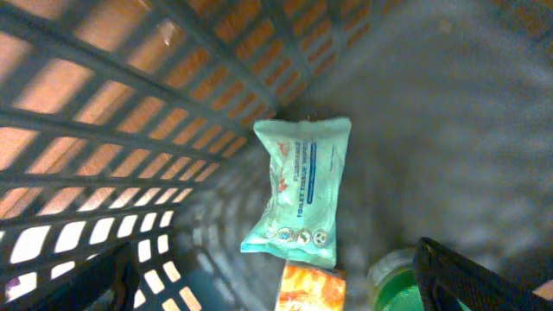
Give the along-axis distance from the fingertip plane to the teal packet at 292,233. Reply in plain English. The along-axis distance from the fingertips to the teal packet at 292,233 works out to 10 centimetres.
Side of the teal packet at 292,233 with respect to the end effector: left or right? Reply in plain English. The side of the gripper that the teal packet at 292,233 is on is the right.
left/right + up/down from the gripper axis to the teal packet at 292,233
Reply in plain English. To center the teal packet at 292,233 on the tool axis, the gripper moves 1 centimetre to the right and 8 centimetres down.
